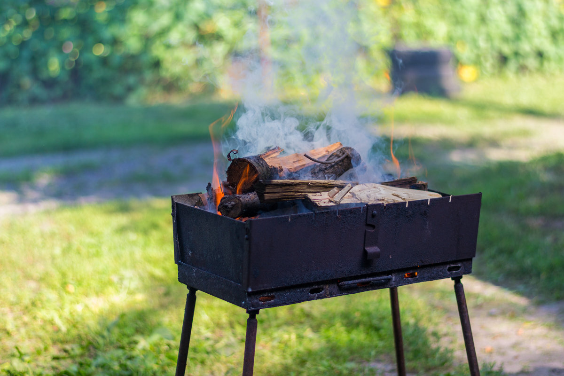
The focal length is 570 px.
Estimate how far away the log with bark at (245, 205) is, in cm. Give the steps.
Endpoints: (218, 211), (272, 203)
True size: about 19.8 cm
Size in the image = sqrt((272 - 218)^2 + (211 - 203)^2) = 55 px
Depth = focal length * true size / size in the image = 570 * 19.8 / 55 = 205.2 cm
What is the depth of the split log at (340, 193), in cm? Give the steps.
Endpoints: (349, 183), (333, 202)
True size: about 9.2 cm
Size in the image = sqrt((349 - 333)^2 + (202 - 183)^2) = 25 px
Depth = focal length * true size / size in the image = 570 * 9.2 / 25 = 209.8 cm
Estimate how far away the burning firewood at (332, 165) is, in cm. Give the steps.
Endpoints: (310, 170), (361, 161)
True size: about 21.3 cm
Size in the image = sqrt((361 - 310)^2 + (170 - 161)^2) = 52 px
Depth = focal length * true size / size in the image = 570 * 21.3 / 52 = 233.5 cm
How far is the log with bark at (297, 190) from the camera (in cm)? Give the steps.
Endpoints: (254, 190), (351, 183)
True size: about 35.2 cm
Size in the image = sqrt((351 - 254)^2 + (190 - 183)^2) = 97 px
Depth = focal length * true size / size in the image = 570 * 35.2 / 97 = 206.8 cm
